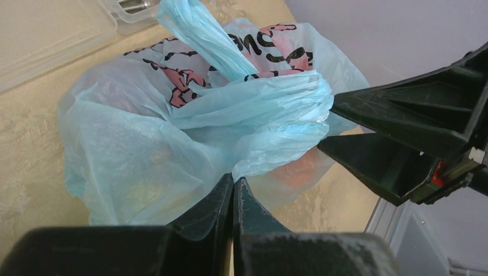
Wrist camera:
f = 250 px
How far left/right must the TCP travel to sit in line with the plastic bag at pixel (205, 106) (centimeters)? left 2.1 cm
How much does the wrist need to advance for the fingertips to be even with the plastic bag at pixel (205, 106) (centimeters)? 5.0 cm
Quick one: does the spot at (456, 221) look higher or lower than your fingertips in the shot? lower
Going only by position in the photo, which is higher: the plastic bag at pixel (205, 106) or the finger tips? the plastic bag at pixel (205, 106)
